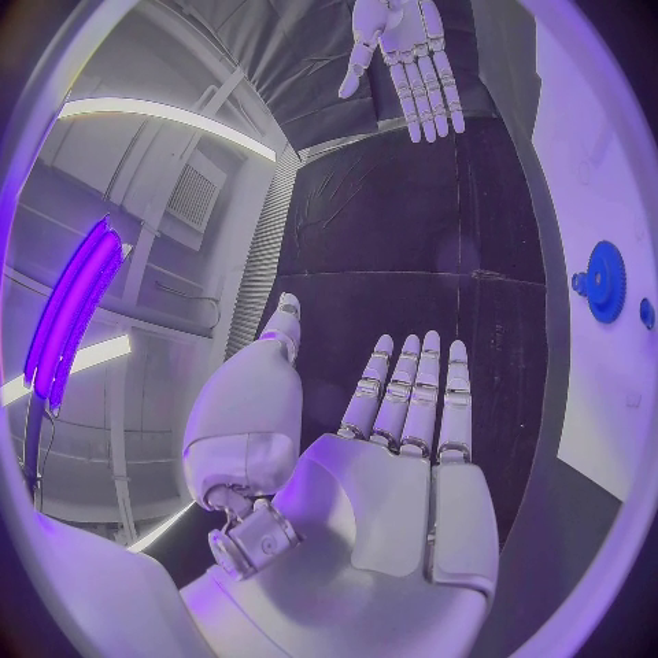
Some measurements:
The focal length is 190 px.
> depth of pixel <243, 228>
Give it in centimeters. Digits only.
160.4
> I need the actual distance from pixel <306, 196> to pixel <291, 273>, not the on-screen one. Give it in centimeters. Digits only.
45.2
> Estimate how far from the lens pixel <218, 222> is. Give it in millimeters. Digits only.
1504
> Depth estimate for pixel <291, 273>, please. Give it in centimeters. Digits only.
104.2
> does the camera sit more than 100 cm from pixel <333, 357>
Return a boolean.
False
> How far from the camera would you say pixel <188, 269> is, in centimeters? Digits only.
138.8
